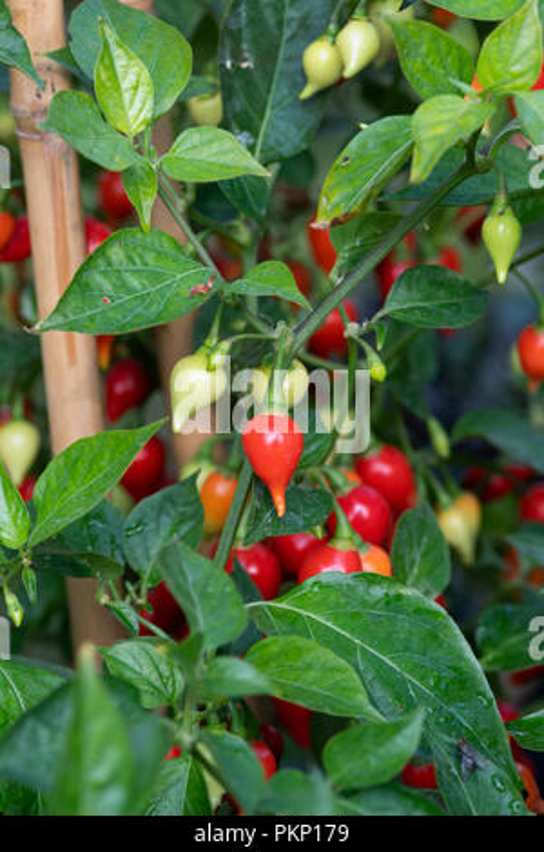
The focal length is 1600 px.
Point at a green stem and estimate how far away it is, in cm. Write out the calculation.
Pixel: (376, 258)
Endpoints: (289, 354), (483, 164)
Span in the image = sqrt((483 - 289)^2 + (354 - 164)^2) = 272 px
Real span: about 6.5 cm
Depth = focal length * real span / span in the image = 1600 * 6.5 / 272 = 38.2 cm
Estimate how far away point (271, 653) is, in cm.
35.4
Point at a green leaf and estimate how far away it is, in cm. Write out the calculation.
Pixel: (408, 673)
Endpoints: (314, 579), (521, 811)
Span in the image = sqrt((521 - 314)^2 + (811 - 579)^2) = 311 px
Real span: about 7.2 cm
Depth = focal length * real span / span in the image = 1600 * 7.2 / 311 = 37.0 cm
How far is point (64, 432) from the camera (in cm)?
43.9
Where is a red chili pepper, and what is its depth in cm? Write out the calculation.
Pixel: (274, 452)
Endpoints: (269, 414), (280, 517)
Span in the image = sqrt((280 - 269)^2 + (517 - 414)^2) = 104 px
Real span: about 2.4 cm
Depth = focal length * real span / span in the image = 1600 * 2.4 / 104 = 36.9 cm
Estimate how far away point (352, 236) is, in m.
0.41
